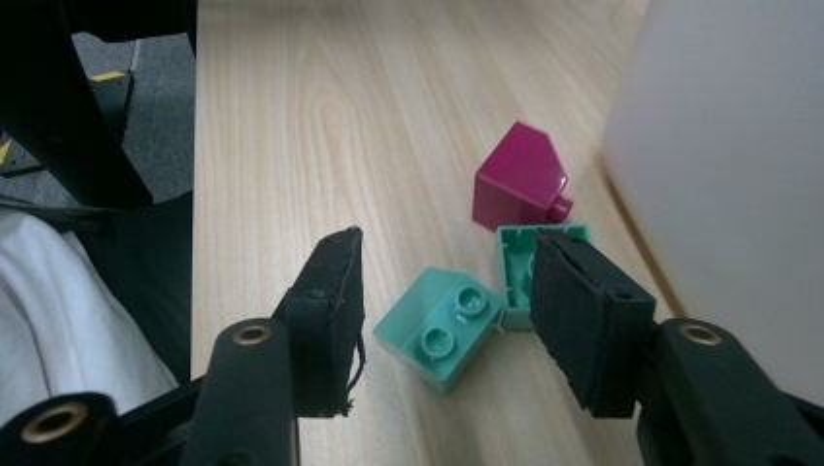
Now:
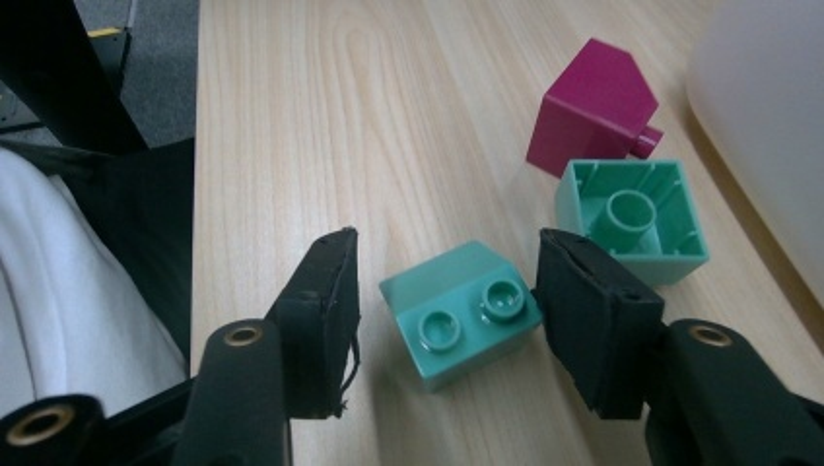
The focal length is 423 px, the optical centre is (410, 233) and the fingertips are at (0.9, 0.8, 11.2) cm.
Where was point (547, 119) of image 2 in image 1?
[481, 191]
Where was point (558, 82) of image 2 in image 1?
[488, 161]
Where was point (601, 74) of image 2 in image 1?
[523, 153]
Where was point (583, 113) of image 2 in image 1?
[507, 188]
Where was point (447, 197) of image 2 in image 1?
[405, 254]
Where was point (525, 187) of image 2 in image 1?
[471, 244]
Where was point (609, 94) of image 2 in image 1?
[529, 170]
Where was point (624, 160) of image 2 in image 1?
[542, 224]
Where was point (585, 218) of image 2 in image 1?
[517, 271]
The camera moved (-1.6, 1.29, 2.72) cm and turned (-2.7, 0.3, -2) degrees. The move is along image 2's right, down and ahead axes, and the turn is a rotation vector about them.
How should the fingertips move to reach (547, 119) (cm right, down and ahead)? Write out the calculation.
In image 1: (481, 191)
Lens distortion: small
With the camera's turn undone = (481, 191) rotated by (2.7, -0.3, 2) degrees = (481, 173)
Shift in x = 481 - 547 = -66 px
Pixels from centre = 481 - 410 = 71 px
Depth = (focal length * move right - pixels from centre * move ahead) / shift = (423 * (-1.6) - 71 * 2.72) / (-66) = (-676.8 - 193.12) / (-66) = -869.92 / (-66) = 13.2 cm
Right of the camera = (x - centre x) * depth / focal length = (547 - 410) * 13.2 / 423 = 4.3 cm
Down from the camera = (y - centre y) * depth / focal length = (119 - 233) * 13.2 / 423 = -3.6 cm
Offset = (right, down, depth) - fingertips = (4.3, -3.6, 13.2) - (0.9, 0.8, 11.2) = (3.4, -4.4, 2.0) cm
Between the fingers? no
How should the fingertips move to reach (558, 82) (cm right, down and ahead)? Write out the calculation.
In image 1: (488, 161)
Lens distortion: small
With the camera's turn undone = (488, 161) rotated by (2.7, -0.3, 2) degrees = (489, 143)
Shift in x = 489 - 558 = -69 px
Pixels from centre = 489 - 410 = 79 px
Depth = (focal length * move right - pixels from centre * move ahead) / shift = (423 * (-1.6) - 79 * 2.72) / (-69) = (-676.8 - 214.88) / (-69) = -891.68 / (-69) = 12.9 cm
Right of the camera = (x - centre x) * depth / focal length = (558 - 410) * 12.9 / 423 = 4.5 cm
Down from the camera = (y - centre y) * depth / focal length = (82 - 233) * 12.9 / 423 = -4.6 cm
Offset = (right, down, depth) - fingertips = (4.5, -4.6, 12.9) - (0.9, 0.8, 11.2) = (3.6, -5.4, 1.7) cm
Between the fingers? no
